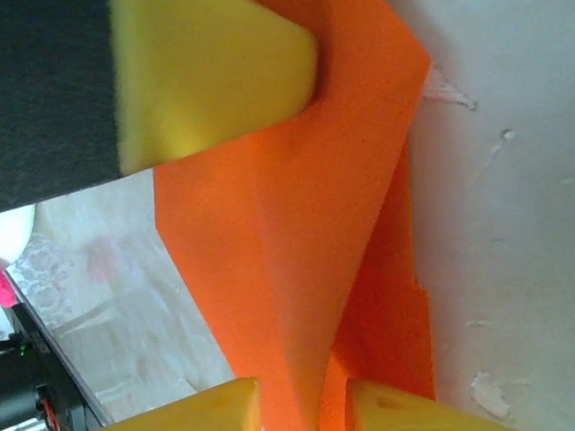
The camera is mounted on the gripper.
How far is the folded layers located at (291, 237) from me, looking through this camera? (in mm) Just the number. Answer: 103
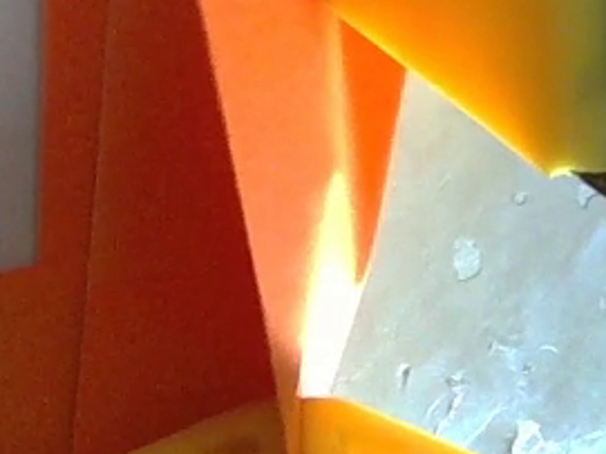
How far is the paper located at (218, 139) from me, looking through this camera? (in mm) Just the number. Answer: 87
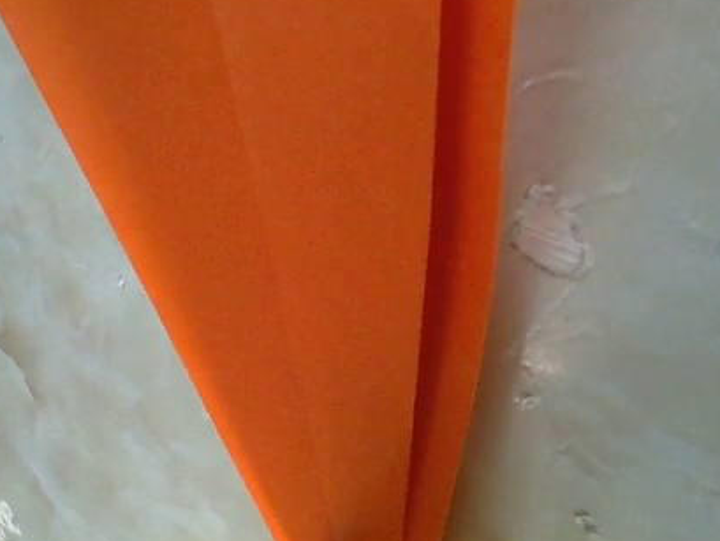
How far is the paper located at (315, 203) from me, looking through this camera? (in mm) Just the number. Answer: 79
